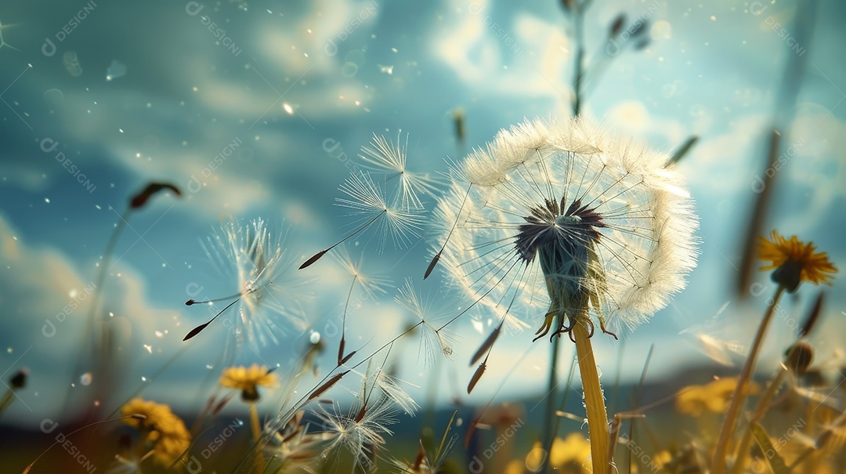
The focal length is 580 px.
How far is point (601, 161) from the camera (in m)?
0.252
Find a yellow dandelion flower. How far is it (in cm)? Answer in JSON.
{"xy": [794, 262], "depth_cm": 24.4}
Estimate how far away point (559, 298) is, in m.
0.221
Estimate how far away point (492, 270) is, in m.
0.268
